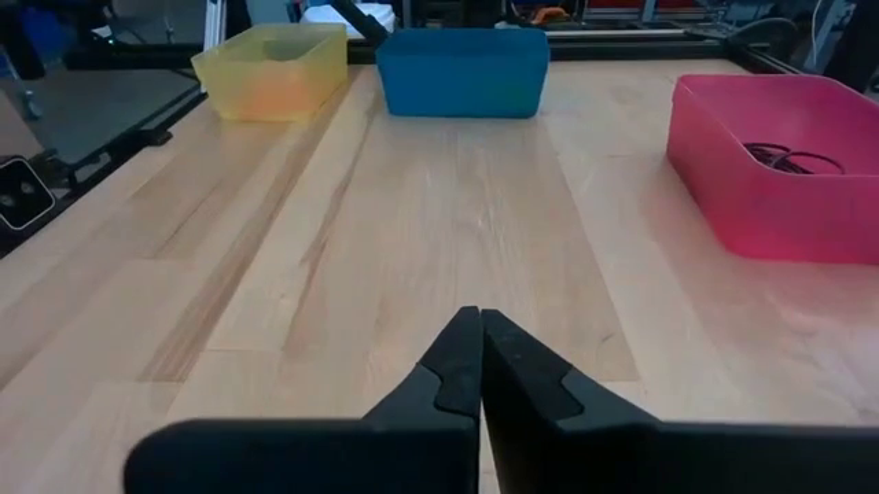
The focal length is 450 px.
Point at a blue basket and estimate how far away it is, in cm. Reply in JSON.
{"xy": [459, 73], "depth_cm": 46.3}
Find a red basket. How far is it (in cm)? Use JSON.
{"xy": [786, 217], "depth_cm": 27.1}
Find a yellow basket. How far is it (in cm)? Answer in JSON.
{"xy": [272, 73], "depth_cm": 46.5}
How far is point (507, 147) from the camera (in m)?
0.434
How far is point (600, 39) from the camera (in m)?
0.682
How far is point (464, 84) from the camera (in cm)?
47.0
